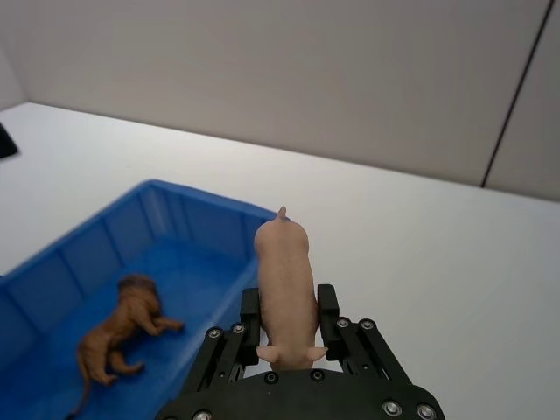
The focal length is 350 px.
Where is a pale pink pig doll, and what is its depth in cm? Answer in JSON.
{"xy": [284, 283], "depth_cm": 15.5}
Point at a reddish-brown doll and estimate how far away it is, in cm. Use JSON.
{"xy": [118, 336], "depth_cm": 27.1}
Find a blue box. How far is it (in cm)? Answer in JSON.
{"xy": [106, 246], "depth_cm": 33.4}
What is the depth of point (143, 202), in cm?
36.5
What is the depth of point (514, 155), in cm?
42.1
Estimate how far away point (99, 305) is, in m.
0.323
